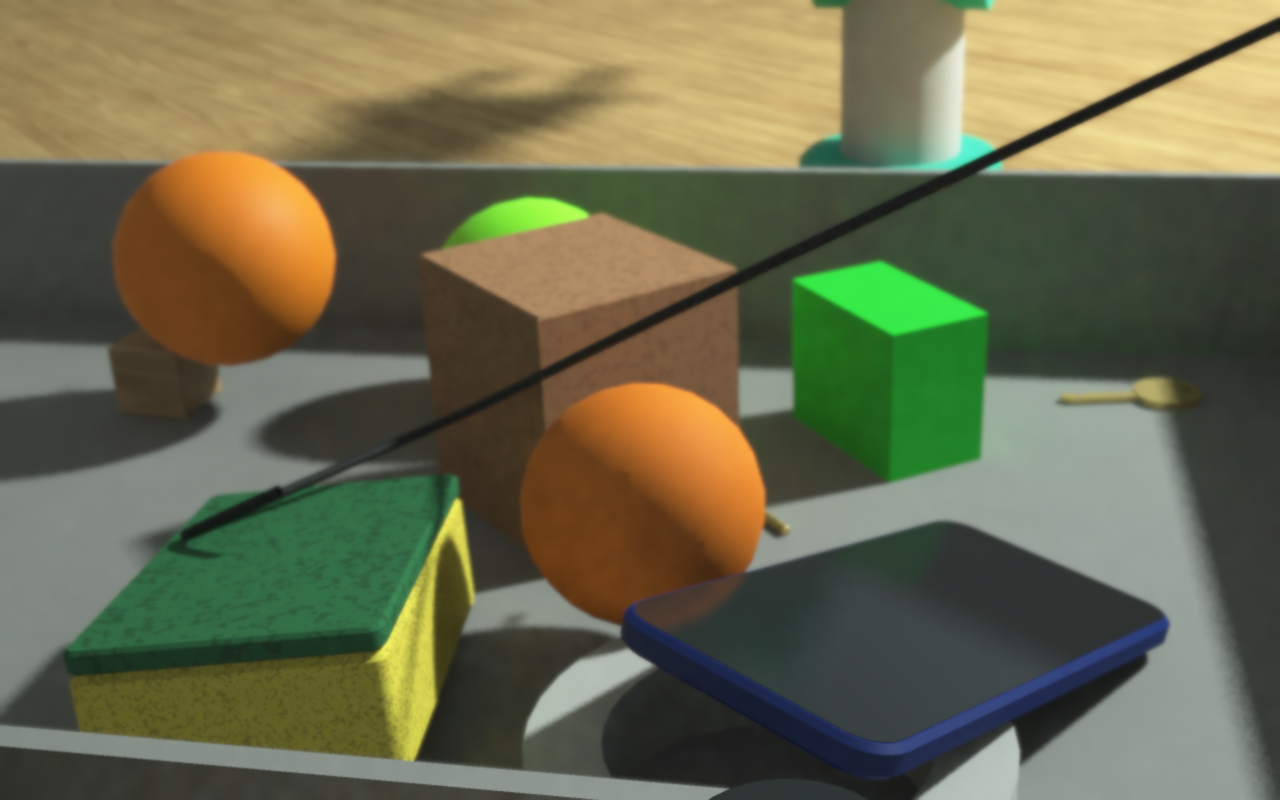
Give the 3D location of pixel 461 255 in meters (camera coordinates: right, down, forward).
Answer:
(-0.057, -0.046, 0.502)

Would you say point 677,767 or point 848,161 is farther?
point 848,161

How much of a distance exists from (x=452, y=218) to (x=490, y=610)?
0.239m

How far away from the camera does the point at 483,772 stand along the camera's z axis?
0.273 metres

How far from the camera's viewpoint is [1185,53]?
1.150 meters

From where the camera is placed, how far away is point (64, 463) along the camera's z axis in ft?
1.867

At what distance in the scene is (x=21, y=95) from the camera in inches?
46.55

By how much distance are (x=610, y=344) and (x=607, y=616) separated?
7.0 cm

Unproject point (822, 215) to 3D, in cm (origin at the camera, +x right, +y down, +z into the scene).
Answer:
(7.2, -7.3, 62.5)

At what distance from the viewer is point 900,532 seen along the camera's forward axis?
0.444 metres

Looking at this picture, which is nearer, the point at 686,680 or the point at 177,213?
the point at 686,680

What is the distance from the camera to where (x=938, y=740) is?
327 mm

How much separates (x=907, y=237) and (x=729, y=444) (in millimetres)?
245

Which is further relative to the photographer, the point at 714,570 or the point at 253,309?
the point at 253,309

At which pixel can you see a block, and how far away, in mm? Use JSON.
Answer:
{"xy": [889, 369], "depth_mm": 513}

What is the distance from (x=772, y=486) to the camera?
1.736ft

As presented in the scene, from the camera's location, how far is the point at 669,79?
3.742 feet

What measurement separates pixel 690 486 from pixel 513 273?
0.121m
